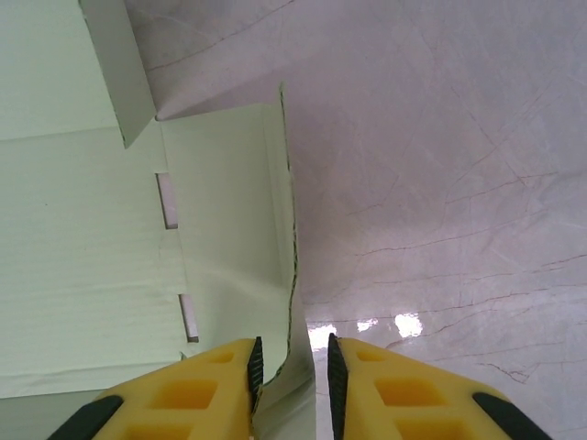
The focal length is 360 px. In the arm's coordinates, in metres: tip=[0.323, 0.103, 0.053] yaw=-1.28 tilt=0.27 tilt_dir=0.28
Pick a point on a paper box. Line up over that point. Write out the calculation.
Paper box: at (94, 269)
Spot straight below the gripper: (293, 296)
Gap right in the image ≈ -0.074 m
Gap up in the image ≈ 0.011 m
Image right, in the arm's axes = (cos(yaw), sin(yaw)) = (cos(-1.28), sin(-1.28)) = (0.287, -0.958)
Image up, in the arm's axes = (-sin(yaw), cos(yaw)) = (0.958, 0.287)
Move = gap right × image right + gap up × image up = -0.074 × (0.287, -0.958) + 0.011 × (0.958, 0.287) = (-0.011, 0.074) m
New position = tip + move = (0.323, 0.103) + (-0.011, 0.074) = (0.312, 0.177) m
Length of the move = √((-0.011)² + 0.074²) = 0.075 m
Already lined up (within 0.02 m)? 0.075 ≥ 0.02, so no
